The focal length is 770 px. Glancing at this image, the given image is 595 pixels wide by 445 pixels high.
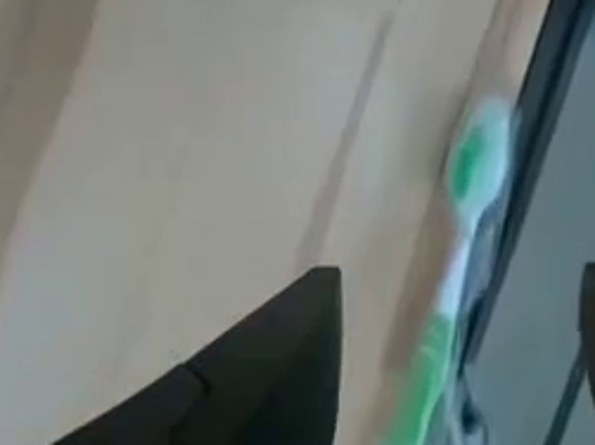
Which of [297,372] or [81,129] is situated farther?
[81,129]

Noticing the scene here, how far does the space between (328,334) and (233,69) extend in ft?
0.31

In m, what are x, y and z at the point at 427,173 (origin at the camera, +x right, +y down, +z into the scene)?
(0.037, -0.014, 0.212)

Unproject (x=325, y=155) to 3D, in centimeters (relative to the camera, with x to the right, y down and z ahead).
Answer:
(0.8, -1.7, 19.1)

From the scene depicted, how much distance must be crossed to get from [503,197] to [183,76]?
0.10 metres

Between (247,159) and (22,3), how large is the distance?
0.06 meters

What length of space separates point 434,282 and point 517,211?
3.9 centimetres

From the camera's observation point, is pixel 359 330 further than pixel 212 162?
Yes

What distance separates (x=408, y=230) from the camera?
0.21 meters

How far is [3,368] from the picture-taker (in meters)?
0.17

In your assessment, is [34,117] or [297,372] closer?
[297,372]

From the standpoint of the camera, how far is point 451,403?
231 mm

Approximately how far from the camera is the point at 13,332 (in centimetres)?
16.6

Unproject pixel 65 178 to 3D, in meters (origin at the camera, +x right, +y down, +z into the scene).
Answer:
(-0.045, -0.009, 0.160)

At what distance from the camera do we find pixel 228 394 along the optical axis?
0.07 meters

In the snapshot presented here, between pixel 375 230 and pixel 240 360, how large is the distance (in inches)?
5.29

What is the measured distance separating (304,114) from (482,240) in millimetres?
68

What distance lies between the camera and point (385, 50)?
19.0cm

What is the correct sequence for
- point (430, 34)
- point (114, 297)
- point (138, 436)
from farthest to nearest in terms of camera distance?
point (430, 34) > point (114, 297) > point (138, 436)

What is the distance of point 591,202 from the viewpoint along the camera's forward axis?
146.5 cm

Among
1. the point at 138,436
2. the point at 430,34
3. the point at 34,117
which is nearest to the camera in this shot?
the point at 138,436

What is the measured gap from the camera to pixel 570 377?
178.0 centimetres

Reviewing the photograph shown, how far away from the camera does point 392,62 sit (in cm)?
19.2
